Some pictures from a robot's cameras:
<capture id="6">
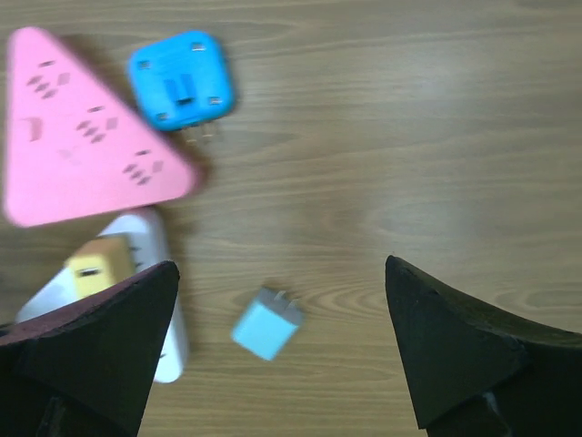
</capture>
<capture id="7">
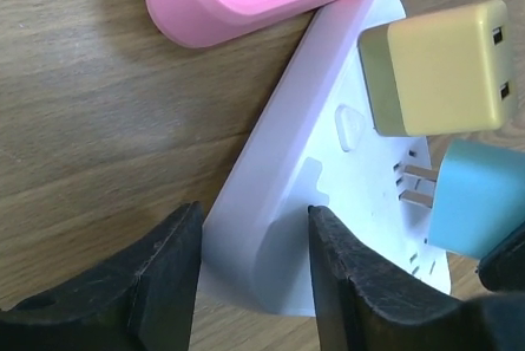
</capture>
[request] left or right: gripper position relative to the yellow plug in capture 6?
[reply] right
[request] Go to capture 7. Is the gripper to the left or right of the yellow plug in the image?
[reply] left
